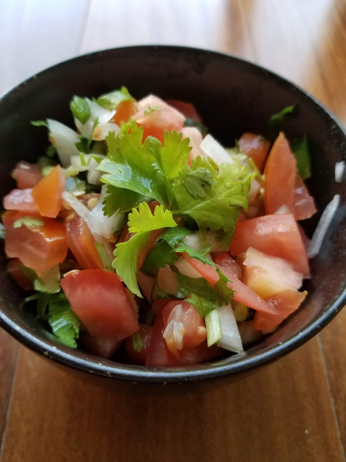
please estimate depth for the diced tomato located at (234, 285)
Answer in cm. Roughly 17.7 centimetres from the viewpoint.
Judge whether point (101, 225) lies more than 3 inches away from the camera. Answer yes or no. yes
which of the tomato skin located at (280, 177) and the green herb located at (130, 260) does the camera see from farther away The tomato skin, it's more distant.
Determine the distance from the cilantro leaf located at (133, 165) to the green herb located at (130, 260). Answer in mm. Around 29 millimetres.
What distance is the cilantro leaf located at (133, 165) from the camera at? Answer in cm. 18.2 centimetres, roughly.
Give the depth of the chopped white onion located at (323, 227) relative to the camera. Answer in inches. Maybe 7.8 inches.
